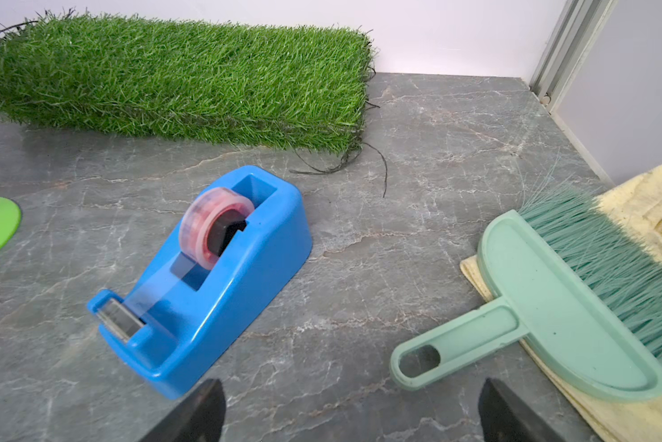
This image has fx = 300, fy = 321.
The blue tape dispenser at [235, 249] lies roughly 9.4 cm from the fingertips.
